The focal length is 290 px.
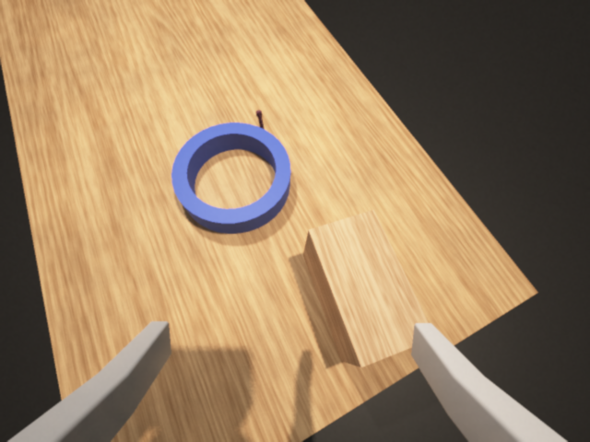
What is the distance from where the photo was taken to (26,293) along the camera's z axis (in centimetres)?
22.9

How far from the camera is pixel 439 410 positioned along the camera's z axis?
207 millimetres

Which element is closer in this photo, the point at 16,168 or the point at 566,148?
the point at 16,168

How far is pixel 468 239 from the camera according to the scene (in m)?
0.258

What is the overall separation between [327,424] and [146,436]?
0.403ft

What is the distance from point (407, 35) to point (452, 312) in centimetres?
33.4

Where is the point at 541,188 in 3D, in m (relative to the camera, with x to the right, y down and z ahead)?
(0.241, -0.032, 0.283)

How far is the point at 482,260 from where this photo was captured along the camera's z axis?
25.1 centimetres

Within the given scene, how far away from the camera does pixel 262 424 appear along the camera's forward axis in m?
0.199

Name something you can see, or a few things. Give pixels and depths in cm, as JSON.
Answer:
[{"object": "block", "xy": [361, 289], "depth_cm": 17.7}, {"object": "bolt", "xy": [260, 118], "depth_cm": 29.7}]

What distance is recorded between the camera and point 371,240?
19.0 cm

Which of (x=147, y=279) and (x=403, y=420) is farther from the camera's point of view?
(x=147, y=279)

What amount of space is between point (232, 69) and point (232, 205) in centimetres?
17.2

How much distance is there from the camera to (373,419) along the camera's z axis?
0.204m

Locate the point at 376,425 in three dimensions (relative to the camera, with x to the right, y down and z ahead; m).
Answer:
(0.057, 0.143, 0.203)

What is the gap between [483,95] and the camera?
0.328 m

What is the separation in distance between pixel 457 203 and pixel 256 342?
0.713ft

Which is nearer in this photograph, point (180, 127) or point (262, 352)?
point (262, 352)
